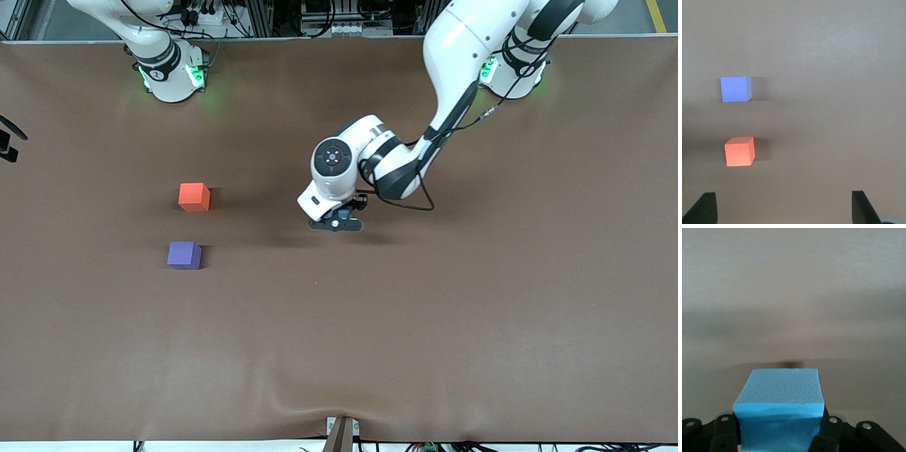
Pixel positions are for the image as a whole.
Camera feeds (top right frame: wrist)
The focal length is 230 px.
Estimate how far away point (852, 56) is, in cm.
59.0
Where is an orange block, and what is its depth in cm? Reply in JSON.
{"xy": [739, 151], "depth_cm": 58.1}
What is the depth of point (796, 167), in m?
0.65
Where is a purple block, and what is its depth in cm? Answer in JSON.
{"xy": [736, 88], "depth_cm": 55.2}
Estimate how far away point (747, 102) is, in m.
0.62
